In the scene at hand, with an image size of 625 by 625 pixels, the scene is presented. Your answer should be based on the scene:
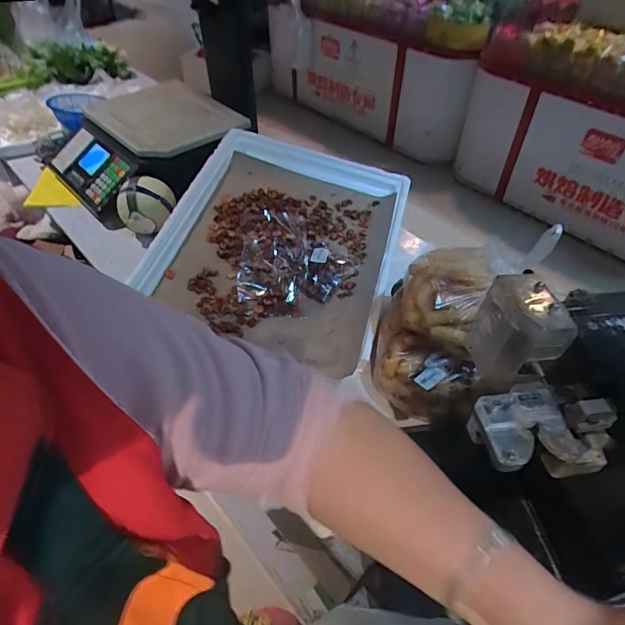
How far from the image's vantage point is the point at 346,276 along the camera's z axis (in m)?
0.876

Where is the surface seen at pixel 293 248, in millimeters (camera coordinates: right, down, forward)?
(-37, -127, 889)

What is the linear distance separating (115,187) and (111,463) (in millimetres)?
957

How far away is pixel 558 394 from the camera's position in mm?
348

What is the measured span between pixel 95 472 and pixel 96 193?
3.240ft

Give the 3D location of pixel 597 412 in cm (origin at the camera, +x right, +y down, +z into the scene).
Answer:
(20.3, 7.1, 32.0)

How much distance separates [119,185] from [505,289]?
0.902m

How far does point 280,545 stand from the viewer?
1.220 metres

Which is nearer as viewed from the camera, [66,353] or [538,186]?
[66,353]

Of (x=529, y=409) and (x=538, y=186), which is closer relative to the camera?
(x=529, y=409)

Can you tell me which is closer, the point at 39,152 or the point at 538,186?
the point at 39,152

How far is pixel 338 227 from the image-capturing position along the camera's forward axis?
3.123 feet

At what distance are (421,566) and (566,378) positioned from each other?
19.2 cm

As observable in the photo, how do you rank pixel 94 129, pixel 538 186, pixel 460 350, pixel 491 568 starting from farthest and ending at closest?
pixel 538 186
pixel 94 129
pixel 460 350
pixel 491 568

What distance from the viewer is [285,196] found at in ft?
3.170

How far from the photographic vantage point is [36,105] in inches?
47.06

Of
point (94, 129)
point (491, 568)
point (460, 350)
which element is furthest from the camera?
point (94, 129)

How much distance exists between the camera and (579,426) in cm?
32.4

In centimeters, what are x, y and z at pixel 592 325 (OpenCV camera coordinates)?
(22.3, 1.1, 35.8)

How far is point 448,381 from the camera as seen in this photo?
2.165 ft

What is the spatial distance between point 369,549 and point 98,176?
1022 mm

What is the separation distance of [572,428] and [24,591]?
342 mm

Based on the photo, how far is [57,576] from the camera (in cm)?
18.0
